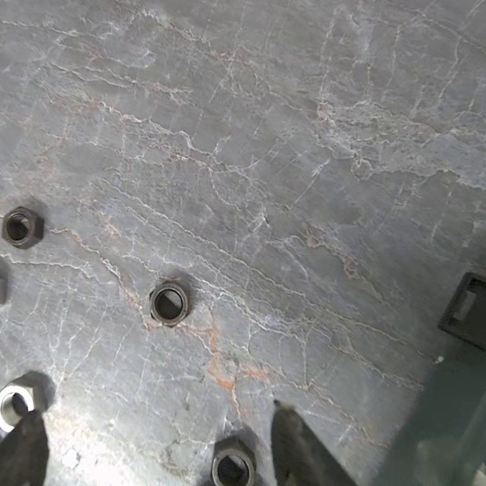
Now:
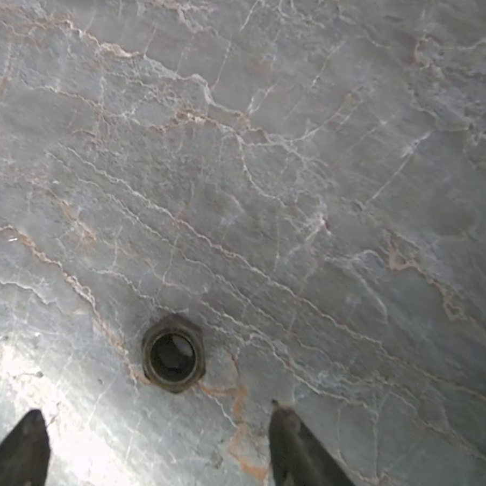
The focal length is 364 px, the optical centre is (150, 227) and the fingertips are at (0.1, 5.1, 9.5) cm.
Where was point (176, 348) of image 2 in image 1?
[169, 299]
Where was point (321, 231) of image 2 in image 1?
[263, 225]
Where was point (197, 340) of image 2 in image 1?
[185, 297]
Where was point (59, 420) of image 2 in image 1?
[97, 354]
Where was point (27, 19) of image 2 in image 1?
[77, 102]
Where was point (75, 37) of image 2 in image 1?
[107, 111]
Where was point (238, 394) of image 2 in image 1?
[213, 332]
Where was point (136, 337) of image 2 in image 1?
[146, 297]
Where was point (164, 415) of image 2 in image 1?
[165, 348]
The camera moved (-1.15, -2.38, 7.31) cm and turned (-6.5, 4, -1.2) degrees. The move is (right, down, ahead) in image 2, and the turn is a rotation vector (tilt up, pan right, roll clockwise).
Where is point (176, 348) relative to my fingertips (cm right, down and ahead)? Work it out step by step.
In image 1: (169, 299)
Lens distortion: small
With the camera's turn undone = (169, 299) rotated by (6.5, -4, 1.2) degrees = (142, 257)
Shift in y = 257 - 348 = -91 px
Pixels from centre = 257 - 227 = 30 px
Depth = (focal length * move down - pixels from centre * move ahead) / shift = (364 * (-2.38) - 30 * 7.31) / (-91) = (-866.32 - 219.3) / (-91) = -1085.62 / (-91) = 11.9 cm
Right of the camera ≈ 0.9 cm
Down from the camera ≈ 3.7 cm
Offset = (right, down, depth) - fingertips = (0.9, 3.7, 11.9) - (0.1, 5.1, 9.5) = (0.8, -1.4, 2.4) cm
Is that point where the fingertips would close? no
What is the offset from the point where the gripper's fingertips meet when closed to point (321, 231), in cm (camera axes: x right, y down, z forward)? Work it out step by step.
In image 1: (263, 225)
Lens distortion: small
With the camera's turn undone = (263, 225) rotated by (6.5, -4, 1.2) degrees = (237, 186)
Shift in x = 237 - 321 = -84 px
Pixels from centre = 237 - 150 = 87 px
Depth = (focal length * move right - pixels from centre * move ahead) / shift = (364 * (-1.15) - 87 * 7.31) / (-84) = (-418.6 - 635.97) / (-84) = -1054.57 / (-84) = 12.6 cm
Right of the camera = (x - centre x) * depth / focal length = (321 - 150) * 12.6 / 364 = 5.9 cm
Down from the camera = (y - centre y) * depth / focal length = (231 - 227) * 12.6 / 364 = 0.1 cm
Offset = (right, down, depth) - fingertips = (5.9, 0.1, 12.6) - (0.1, 5.1, 9.5) = (5.8, -5.0, 3.1) cm
Is that point where the fingertips would close? no
